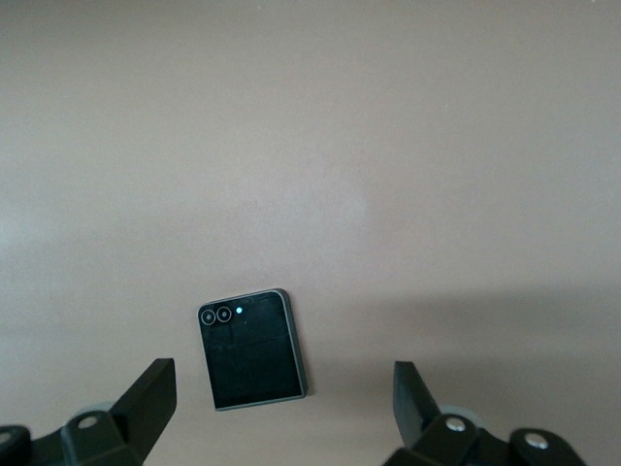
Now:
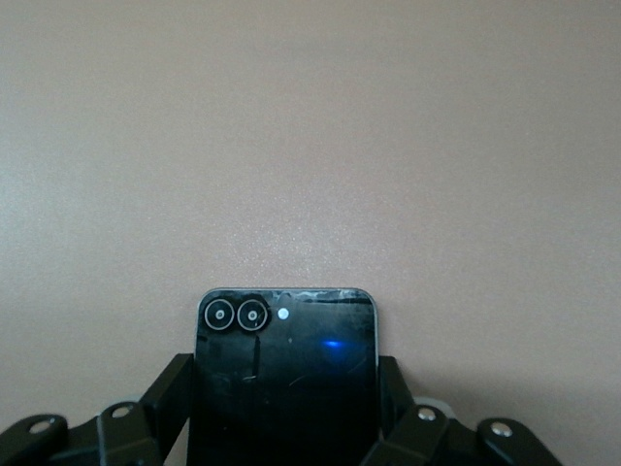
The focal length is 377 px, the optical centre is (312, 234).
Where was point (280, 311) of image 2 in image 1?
[237, 309]
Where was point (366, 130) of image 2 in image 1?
[262, 192]
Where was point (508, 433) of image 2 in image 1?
on the gripper
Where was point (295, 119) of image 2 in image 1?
[221, 194]
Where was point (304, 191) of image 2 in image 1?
[236, 237]
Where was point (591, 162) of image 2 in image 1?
[388, 183]
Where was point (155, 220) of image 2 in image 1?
[160, 273]
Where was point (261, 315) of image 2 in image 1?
[228, 313]
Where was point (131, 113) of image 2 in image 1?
[125, 211]
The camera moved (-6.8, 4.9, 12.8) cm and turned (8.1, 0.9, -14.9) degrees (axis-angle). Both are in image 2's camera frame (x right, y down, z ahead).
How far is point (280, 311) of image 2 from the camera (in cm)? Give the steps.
Same point in image 1: (237, 309)
Lens distortion: small
With the camera's turn undone = (237, 309) rotated by (-8.1, -0.9, 14.9) degrees = (204, 342)
Parallax in x = 204 − 280 = -76 px
Pixels from centre = 204 − 312 = -108 px
Depth = (focal length × move right − pixels from centre × move ahead) / parallax = (377 × (-6.8) − (-108) × 12.8) / (-76) = (-2563.6 − (-1382.4)) / (-76) = -1181.2 / (-76) = 15.5 cm
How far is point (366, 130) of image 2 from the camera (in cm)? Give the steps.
Same point in image 1: (262, 192)
Lens distortion: small
With the camera's turn undone = (262, 192) rotated by (-8.1, -0.9, 14.9) degrees = (262, 233)
Parallax in x = 262 − 366 = -104 px
Pixels from centre = 262 − 312 = -50 px
Depth = (focal length × move right − pixels from centre × move ahead) / parallax = (377 × (-6.8) − (-50) × 12.8) / (-104) = (-2563.6 − (-640)) / (-104) = -1923.6 / (-104) = 18.5 cm
